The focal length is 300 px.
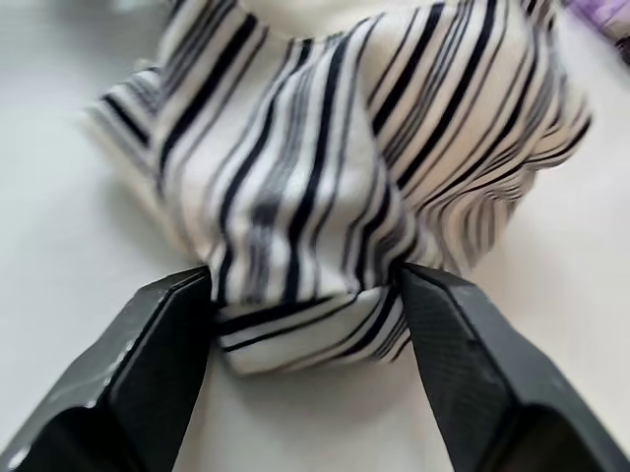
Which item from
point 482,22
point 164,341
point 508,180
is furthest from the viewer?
point 508,180

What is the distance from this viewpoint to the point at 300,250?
3.11 inches

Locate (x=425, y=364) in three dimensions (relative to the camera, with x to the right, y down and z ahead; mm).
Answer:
(29, 29, 78)

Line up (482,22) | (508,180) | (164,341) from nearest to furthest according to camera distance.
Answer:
(164,341)
(482,22)
(508,180)

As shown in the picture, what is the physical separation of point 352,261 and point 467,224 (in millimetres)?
68

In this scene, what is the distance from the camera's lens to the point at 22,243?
86mm

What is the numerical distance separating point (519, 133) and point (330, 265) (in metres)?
0.084

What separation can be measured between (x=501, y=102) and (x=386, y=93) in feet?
0.130

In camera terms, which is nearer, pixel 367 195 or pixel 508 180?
pixel 367 195

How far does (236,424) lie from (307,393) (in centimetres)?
2.2

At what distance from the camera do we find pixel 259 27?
0.283ft

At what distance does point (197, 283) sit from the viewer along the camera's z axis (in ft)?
0.255

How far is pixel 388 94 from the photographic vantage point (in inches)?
3.52

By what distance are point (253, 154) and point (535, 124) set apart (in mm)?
98

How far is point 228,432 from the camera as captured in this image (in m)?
0.083

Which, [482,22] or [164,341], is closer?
[164,341]

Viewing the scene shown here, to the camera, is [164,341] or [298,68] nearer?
[164,341]

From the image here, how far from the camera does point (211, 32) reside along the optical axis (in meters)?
0.083

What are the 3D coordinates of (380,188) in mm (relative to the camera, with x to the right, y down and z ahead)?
(19, -19, 85)

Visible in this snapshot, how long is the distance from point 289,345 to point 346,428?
33 mm

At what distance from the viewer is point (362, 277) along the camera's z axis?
8.5 centimetres

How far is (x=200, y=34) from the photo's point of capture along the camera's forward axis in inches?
3.26

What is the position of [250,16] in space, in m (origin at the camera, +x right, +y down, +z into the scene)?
(-0.018, -0.067, 0.084)
